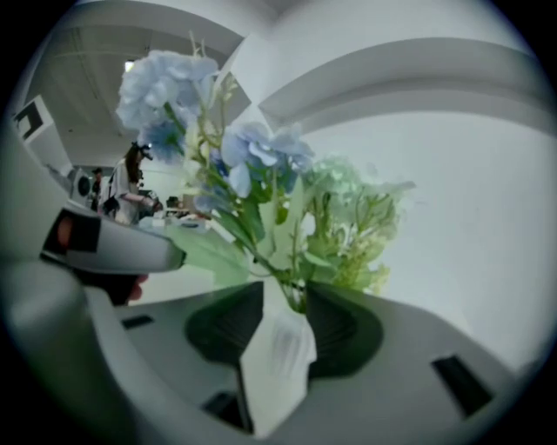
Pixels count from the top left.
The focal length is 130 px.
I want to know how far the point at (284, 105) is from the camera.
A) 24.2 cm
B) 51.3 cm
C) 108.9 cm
B) 51.3 cm

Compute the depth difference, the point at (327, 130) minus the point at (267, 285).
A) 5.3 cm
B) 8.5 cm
B) 8.5 cm

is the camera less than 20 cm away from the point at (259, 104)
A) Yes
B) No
B) No

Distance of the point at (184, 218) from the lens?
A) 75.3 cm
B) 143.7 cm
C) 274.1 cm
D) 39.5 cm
B) 143.7 cm

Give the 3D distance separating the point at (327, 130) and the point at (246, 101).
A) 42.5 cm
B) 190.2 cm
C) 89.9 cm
A) 42.5 cm

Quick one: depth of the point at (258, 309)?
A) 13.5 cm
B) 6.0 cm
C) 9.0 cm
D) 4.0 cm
C) 9.0 cm

